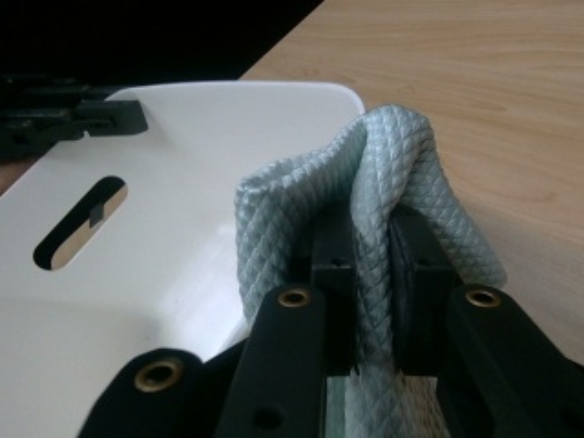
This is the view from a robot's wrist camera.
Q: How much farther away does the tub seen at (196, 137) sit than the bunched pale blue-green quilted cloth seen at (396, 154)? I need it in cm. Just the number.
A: 20.6
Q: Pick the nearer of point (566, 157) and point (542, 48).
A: point (566, 157)
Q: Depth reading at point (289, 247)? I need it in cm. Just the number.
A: 9.3
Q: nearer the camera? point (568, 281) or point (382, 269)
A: point (382, 269)
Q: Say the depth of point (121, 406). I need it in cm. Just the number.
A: 5.4
